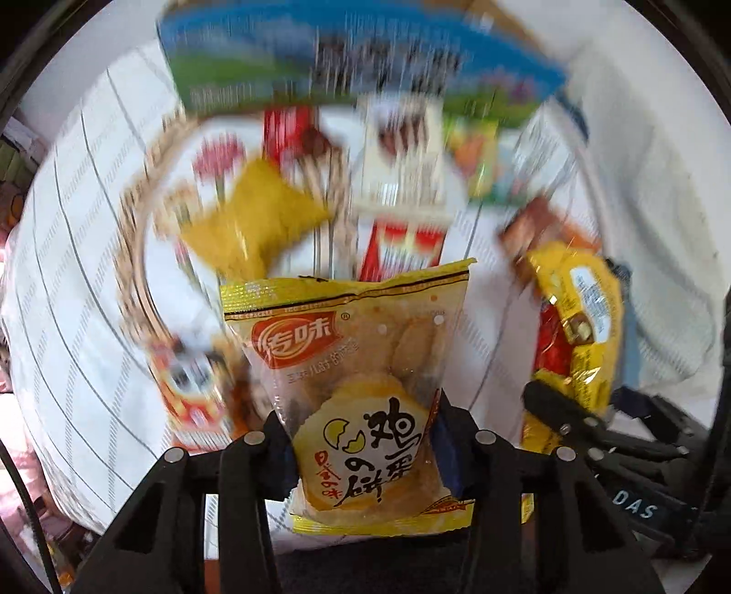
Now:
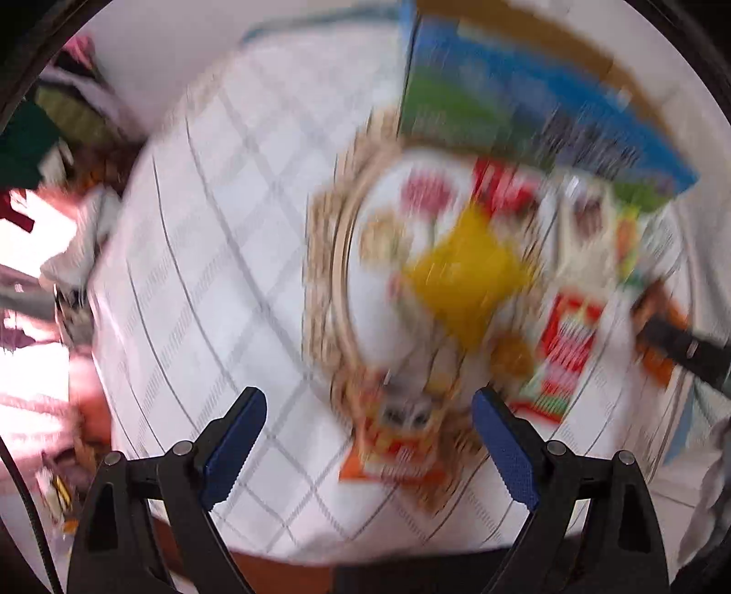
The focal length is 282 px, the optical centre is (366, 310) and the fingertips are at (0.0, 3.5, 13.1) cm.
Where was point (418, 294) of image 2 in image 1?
[199, 254]
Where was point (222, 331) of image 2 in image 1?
[68, 325]
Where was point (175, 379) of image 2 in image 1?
[47, 375]
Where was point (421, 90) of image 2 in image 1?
[183, 72]
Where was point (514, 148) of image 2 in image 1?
[297, 90]
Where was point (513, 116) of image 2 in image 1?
[276, 59]
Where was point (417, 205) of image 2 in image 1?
[207, 172]
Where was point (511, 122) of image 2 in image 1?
[277, 66]
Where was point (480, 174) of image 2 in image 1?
[267, 126]
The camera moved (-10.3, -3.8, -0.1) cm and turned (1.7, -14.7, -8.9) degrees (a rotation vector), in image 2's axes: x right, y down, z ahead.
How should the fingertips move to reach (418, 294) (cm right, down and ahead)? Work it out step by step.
Match in image 1: (199, 254)
Lens distortion: too large to triangulate
Depth by eye ≈ 20.6 cm
Right of the camera = (x − centre x) × depth / focal length = (418 − 366) × 20.6 / 282 = 3.8 cm
Down from the camera = (y − centre y) × depth / focal length = (294 − 310) × 20.6 / 282 = -1.2 cm
From the fingertips = (right, down, depth) − fingertips = (3.8, -1.2, 20.6) − (0.0, 3.5, 13.1) = (3.8, -4.7, 7.5) cm
Would closing now pinch that exact spot? no
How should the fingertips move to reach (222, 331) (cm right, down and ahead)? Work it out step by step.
Match in image 1: (68, 325)
Lens distortion: too large to triangulate
Depth by eye ≈ 20.6 cm
Right of the camera ≈ -11.7 cm
Down from the camera ≈ 1.7 cm
From the fingertips = (right, down, depth) − fingertips = (-11.7, 1.7, 20.6) − (0.0, 3.5, 13.1) = (-11.7, -1.8, 7.5) cm
Would closing now pinch that exact spot? no
